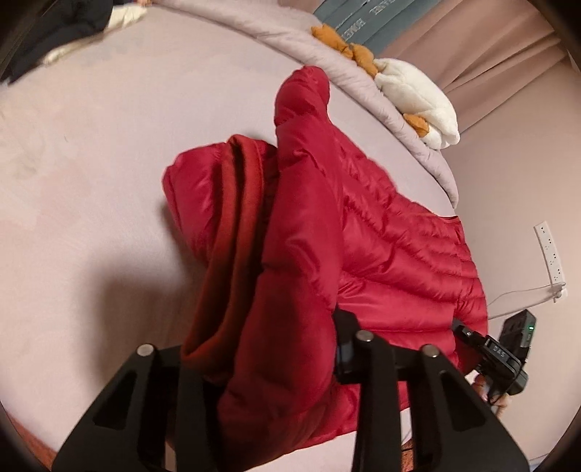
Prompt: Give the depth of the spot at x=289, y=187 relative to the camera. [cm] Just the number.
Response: 9.0

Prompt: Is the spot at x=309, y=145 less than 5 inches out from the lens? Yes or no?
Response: yes

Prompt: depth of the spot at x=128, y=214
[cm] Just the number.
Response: 14.3

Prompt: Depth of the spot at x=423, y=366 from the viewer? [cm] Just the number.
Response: 6.0

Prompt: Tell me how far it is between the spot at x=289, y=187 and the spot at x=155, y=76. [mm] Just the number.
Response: 298

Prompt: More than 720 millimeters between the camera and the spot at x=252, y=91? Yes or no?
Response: no

